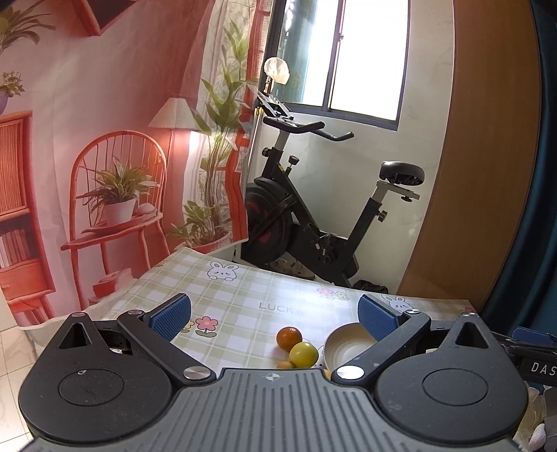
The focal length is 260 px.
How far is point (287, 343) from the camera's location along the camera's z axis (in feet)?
1.303

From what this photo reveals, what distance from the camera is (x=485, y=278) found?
58.9cm

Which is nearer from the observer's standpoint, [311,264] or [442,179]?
[442,179]

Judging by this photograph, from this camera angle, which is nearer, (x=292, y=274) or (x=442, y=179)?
(x=442, y=179)

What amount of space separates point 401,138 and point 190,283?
1200mm

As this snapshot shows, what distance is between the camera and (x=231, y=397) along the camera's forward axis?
0.168 ft

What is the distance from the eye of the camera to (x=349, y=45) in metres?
1.259

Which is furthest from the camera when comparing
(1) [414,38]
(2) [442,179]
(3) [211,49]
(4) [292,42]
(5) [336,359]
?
(4) [292,42]

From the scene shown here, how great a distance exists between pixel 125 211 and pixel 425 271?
102.1cm

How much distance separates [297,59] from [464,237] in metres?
1.552

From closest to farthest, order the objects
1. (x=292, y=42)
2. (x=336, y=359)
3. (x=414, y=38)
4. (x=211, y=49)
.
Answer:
(x=336, y=359) < (x=211, y=49) < (x=414, y=38) < (x=292, y=42)

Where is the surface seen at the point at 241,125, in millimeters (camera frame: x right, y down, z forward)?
(-147, -518, 1151)

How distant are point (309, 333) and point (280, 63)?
1657 millimetres

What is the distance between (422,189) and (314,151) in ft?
2.139

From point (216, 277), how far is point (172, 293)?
12.1cm

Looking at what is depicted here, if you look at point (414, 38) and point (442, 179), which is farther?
point (414, 38)

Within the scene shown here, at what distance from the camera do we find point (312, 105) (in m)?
1.510

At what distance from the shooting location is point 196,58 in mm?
800

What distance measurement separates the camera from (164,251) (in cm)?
103.0

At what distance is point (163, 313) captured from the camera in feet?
0.347

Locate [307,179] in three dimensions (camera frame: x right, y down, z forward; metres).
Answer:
(0.206, -0.336, 1.539)

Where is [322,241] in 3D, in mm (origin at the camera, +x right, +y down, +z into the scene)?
(198, 27, 1041)

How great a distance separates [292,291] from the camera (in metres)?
0.587
